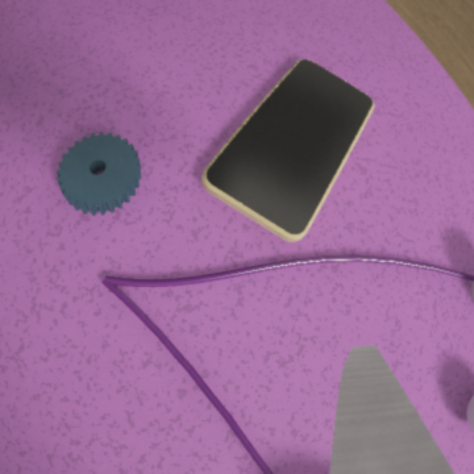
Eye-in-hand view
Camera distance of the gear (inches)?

7 inches

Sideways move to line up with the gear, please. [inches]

left by 5 inches

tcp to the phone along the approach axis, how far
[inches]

6 inches

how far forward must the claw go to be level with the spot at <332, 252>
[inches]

5 inches

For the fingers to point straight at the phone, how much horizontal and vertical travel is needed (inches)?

left by 1 inch, up by 2 inches

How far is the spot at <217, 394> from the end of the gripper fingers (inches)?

5 inches

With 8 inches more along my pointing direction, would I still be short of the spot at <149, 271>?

nope

